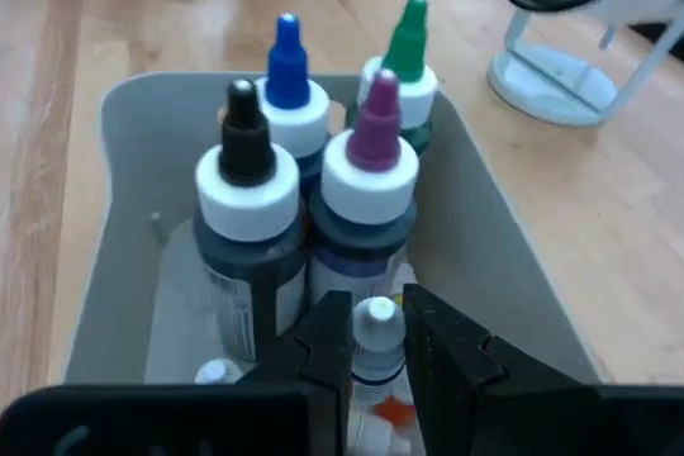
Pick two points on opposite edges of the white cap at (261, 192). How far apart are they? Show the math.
True size: about 2.6 cm
Opposite edges: (198, 194), (298, 191)
Size in the image = sqrt((298 - 198)^2 + (194 - 191)^2) = 100 px
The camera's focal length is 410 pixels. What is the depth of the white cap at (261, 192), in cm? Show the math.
Depth = focal length * true size / size in the image = 410 * 2.6 / 100 = 10.7 cm
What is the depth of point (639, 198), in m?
0.268
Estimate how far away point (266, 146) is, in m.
0.101
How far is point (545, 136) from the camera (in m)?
0.302
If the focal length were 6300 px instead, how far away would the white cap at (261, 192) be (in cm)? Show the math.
Depth = focal length * true size / size in the image = 6300 * 2.6 / 100 = 163.8 cm
